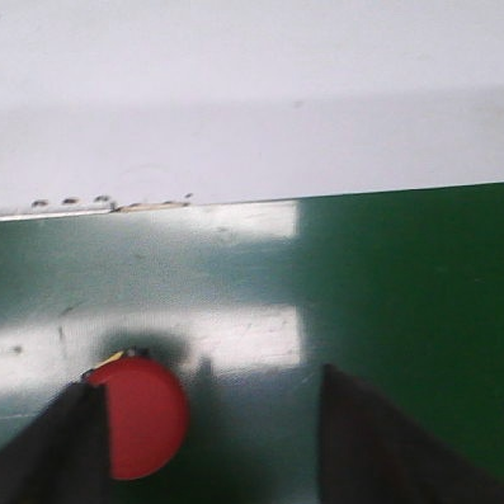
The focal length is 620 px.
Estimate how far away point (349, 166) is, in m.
0.36
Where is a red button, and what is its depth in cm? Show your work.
Pixel: (147, 403)
Edges: (128, 356), (158, 469)
Size in the image = √((158 - 128)² + (469 - 356)²) = 117 px
Real size ≈ 4.2 cm
Depth = focal length · real size / size in the image = 620 · 4.2 / 117 = 22.3 cm
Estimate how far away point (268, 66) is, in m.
0.36
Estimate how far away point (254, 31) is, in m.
0.36
